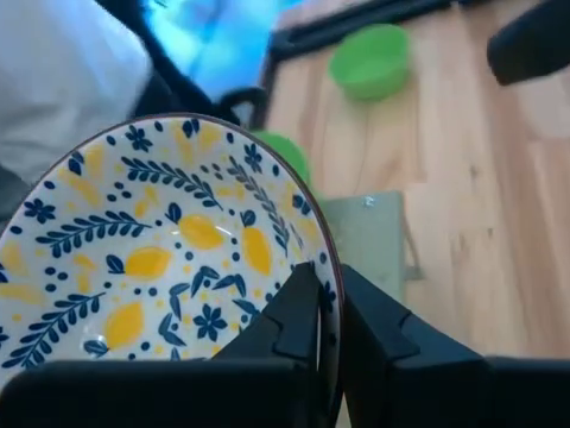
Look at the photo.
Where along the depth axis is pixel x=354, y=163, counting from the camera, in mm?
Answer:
The camera is 505 mm from pixel x=354, y=163.
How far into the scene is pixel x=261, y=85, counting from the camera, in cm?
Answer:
Looks like 67.7 cm.
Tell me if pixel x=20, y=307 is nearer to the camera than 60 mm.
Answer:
Nope.
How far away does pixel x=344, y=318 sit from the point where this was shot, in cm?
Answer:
Depth: 8.4 cm.
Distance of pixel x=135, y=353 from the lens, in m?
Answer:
Estimated at 0.143 m.
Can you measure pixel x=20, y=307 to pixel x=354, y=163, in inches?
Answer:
I get 16.6 in.
